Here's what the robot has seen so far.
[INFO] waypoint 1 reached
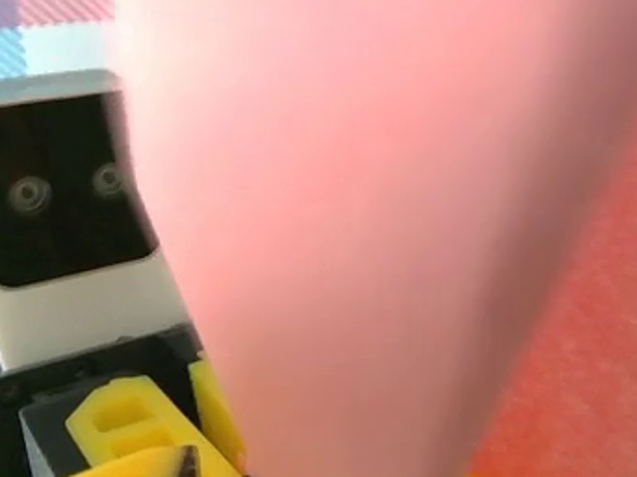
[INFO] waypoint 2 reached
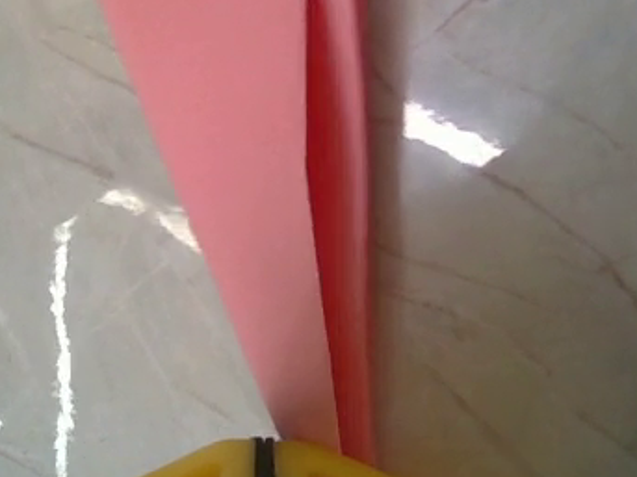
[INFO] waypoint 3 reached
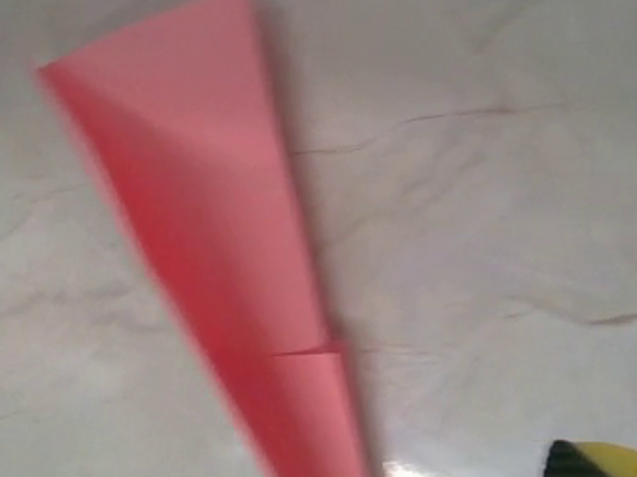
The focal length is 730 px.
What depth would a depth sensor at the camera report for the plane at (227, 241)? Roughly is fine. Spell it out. two hundred fifteen millimetres
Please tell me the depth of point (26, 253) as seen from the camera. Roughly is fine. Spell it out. two hundred fifty-six millimetres
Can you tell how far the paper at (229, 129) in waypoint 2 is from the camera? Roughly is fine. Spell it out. seventy-seven millimetres
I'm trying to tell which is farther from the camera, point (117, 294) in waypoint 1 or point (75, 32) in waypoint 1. point (75, 32) in waypoint 1
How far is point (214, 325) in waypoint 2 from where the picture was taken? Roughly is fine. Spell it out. one hundred one millimetres
